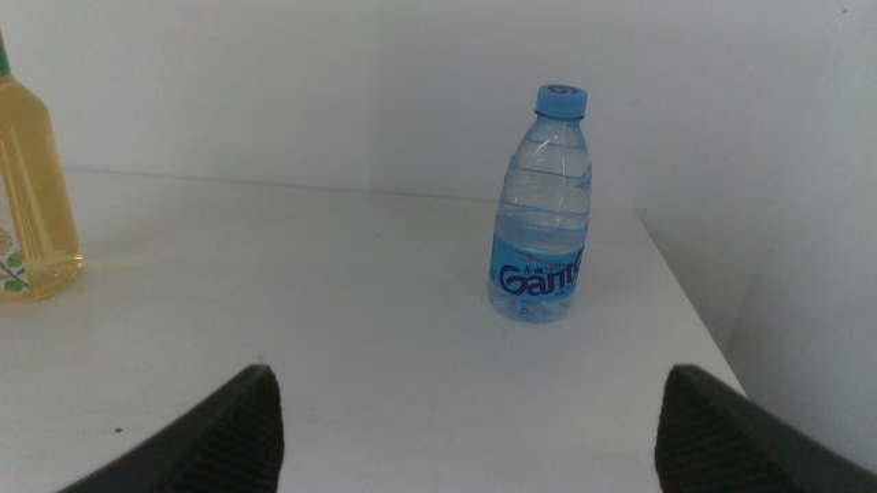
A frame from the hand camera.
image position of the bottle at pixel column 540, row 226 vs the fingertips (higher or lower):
higher
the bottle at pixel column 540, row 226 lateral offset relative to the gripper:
right by 0.061 m
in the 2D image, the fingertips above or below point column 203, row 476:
above
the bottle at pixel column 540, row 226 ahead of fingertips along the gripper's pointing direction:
0.291 m
